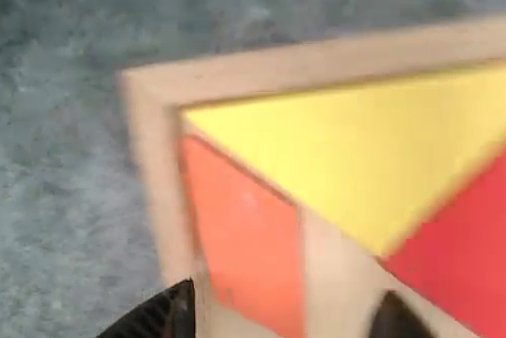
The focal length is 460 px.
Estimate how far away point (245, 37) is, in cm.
11.6
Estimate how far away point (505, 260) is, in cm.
13.8
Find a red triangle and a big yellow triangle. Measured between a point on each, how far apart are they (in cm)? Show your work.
Red triangle: at (472, 258), depth ~ 13.7 cm
Big yellow triangle: at (374, 153), depth ~ 12.4 cm
Offset in the image plane ~ 4.4 cm
Depth offset = 13.7 - 12.4 = 1.3 cm
Total distance = sqrt(offset in the image plane**2 + depth offset**2) = sqrt(4.4**2 + 1.3**2) = 4.6 cm
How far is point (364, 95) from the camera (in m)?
0.118
